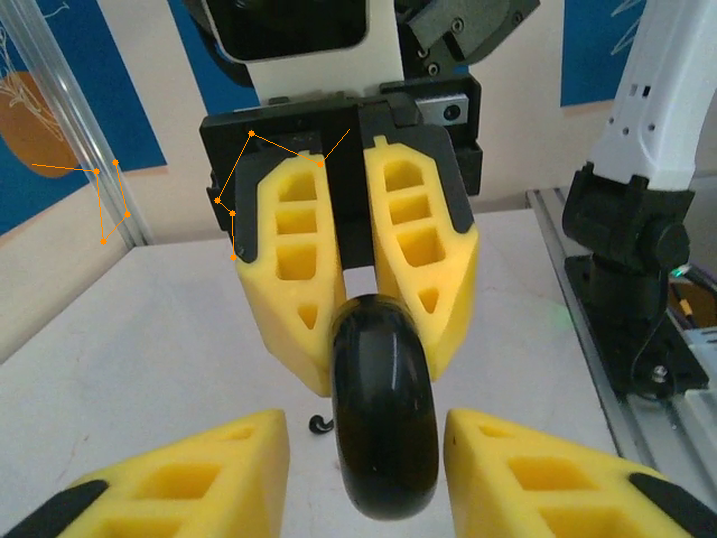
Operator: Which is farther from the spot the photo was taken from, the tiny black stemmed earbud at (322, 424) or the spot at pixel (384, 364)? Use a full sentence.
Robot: Between the spot at pixel (384, 364) and the tiny black stemmed earbud at (322, 424), the one that lies farther from the camera is the tiny black stemmed earbud at (322, 424).
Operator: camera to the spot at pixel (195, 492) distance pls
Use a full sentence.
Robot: Along the camera's viewing axis, the spot at pixel (195, 492) is 6.9 centimeters out.
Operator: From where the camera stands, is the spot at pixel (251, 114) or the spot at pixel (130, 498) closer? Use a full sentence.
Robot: Between the spot at pixel (251, 114) and the spot at pixel (130, 498), the one closer to the camera is the spot at pixel (130, 498).
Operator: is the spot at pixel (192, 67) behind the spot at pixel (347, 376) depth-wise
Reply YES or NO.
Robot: YES
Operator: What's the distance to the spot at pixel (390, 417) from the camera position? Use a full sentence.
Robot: The spot at pixel (390, 417) has a depth from the camera of 7.9 centimeters.
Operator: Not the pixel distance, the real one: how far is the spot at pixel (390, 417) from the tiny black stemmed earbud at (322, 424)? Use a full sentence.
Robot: The spot at pixel (390, 417) and the tiny black stemmed earbud at (322, 424) are 32.9 centimeters apart.
